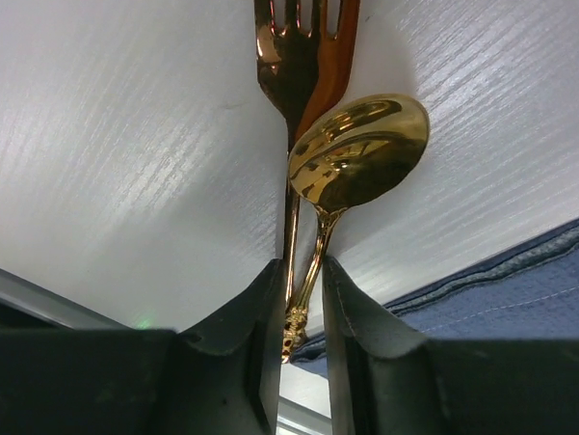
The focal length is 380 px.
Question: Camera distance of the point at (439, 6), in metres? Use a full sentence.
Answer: From the viewpoint of this photo, the point at (439, 6) is 0.080 metres away.

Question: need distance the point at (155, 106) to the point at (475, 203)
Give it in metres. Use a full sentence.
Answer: A straight line from the point at (155, 106) to the point at (475, 203) would be 0.101 metres long.

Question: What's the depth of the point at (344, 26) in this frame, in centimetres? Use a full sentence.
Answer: Along the camera's viewing axis, the point at (344, 26) is 8.4 centimetres out.

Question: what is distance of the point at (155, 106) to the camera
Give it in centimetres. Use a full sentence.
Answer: The point at (155, 106) lies at roughly 10.9 centimetres from the camera.

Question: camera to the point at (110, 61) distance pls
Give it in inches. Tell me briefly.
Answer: The depth of the point at (110, 61) is 4.0 inches.

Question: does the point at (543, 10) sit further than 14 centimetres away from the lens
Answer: no

